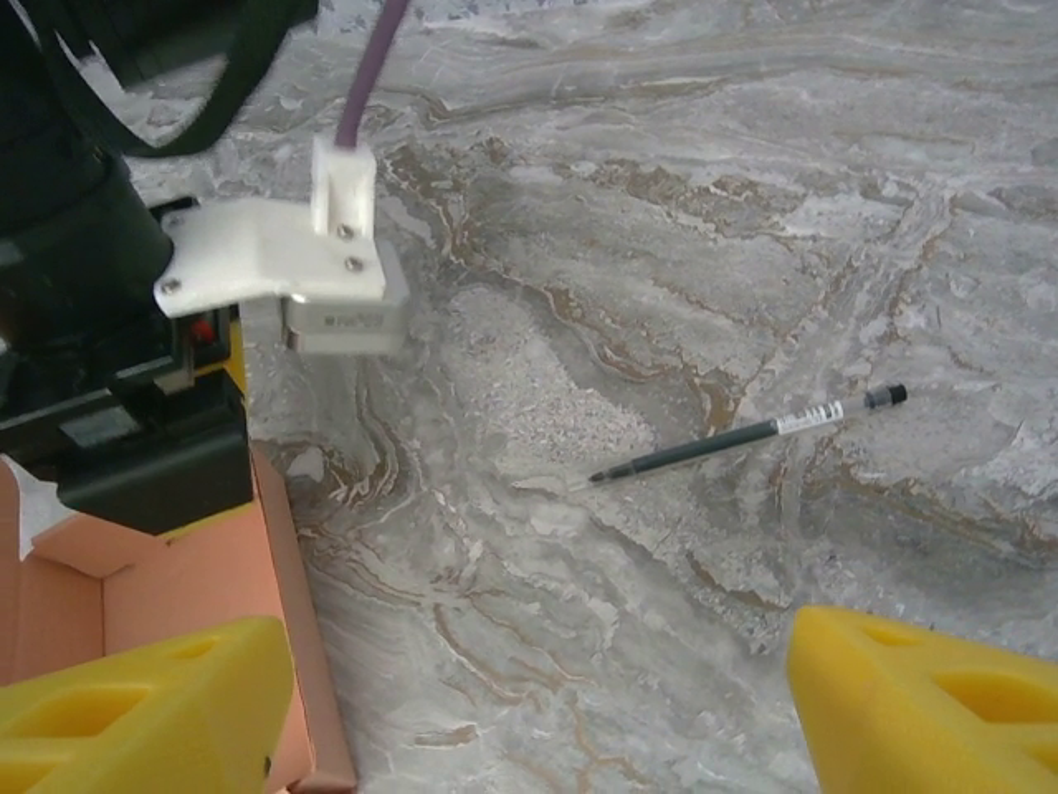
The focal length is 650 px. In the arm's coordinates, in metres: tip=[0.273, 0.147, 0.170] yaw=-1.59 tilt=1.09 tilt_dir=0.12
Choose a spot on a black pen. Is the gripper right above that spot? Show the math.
Black pen: pixel (890, 396)
Where the gripper would land: (659, 766)
Gap right in the image: about 0.109 m
Gap up in the image: about 0.124 m
Image right, in the arm's axes = (cos(yaw), sin(yaw)) = (cos(-1.59), sin(-1.59)) = (-0.019, -1.000)
Image up, in the arm's axes = (-sin(yaw), cos(yaw)) = (1.000, -0.019)
Move = gap right * image right + gap up * image up = 0.109 * (-0.019, -1.000) + 0.124 * (1.000, -0.019) = (0.122, -0.111) m
New position = tip + move = (0.273, 0.147) + (0.122, -0.111) = (0.395, 0.036) m
Length of the move = sqrt(0.122^2 + (-0.111)^2) = 0.165 m
Lined up (within 0.02 m)? 0.165 >= 0.02, so no
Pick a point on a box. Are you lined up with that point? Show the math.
Box: pixel (101, 588)
Where the gripper would land: (659, 766)
Gap right in the image: about -0.258 m
Gap up in the image: about 0.084 m
Image right, in the arm's axes = (cos(yaw), sin(yaw)) = (cos(-1.59), sin(-1.59)) = (-0.019, -1.000)
Image up, in the arm's axes = (-sin(yaw), cos(yaw)) = (1.000, -0.019)
Move = gap right * image right + gap up * image up = -0.258 * (-0.019, -1.000) + 0.084 * (1.000, -0.019) = (0.089, 0.256) m
New position = tip + move = (0.273, 0.147) + (0.089, 0.256) = (0.362, 0.403) m
Length of the move = sqrt(0.089^2 + 0.256^2) = 0.271 m
Lined up (within 0.02 m)? 0.271 >= 0.02, so no
